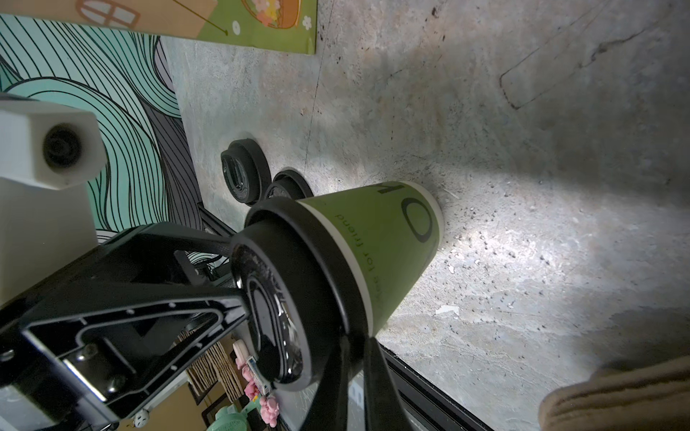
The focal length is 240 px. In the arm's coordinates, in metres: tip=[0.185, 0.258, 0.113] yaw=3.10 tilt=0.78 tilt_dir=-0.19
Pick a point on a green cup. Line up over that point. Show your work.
Green cup: at (382, 222)
Going straight down, the gripper lands at: (382, 322)
Offset right in the picture ~ -0.017 m
Offset up in the picture ~ 0.033 m
Picture right, in the arm's axes = (cos(yaw), sin(yaw)) = (cos(3.10), sin(3.10)) = (-0.999, 0.042)
Picture up, in the arm's axes = (-sin(yaw), cos(yaw)) = (-0.042, -0.999)
Move = offset right * picture right + offset up * picture up = -0.017 * (-0.999, 0.042) + 0.033 * (-0.042, -0.999) = (0.016, -0.034) m
Target = tip + move = (0.185, 0.258) + (0.016, -0.034) = (0.201, 0.224) m
Length of the move = sqrt(0.016**2 + (-0.034)**2) = 0.038 m
Lined up already (within 0.02 m)? 0.038 >= 0.02, so no
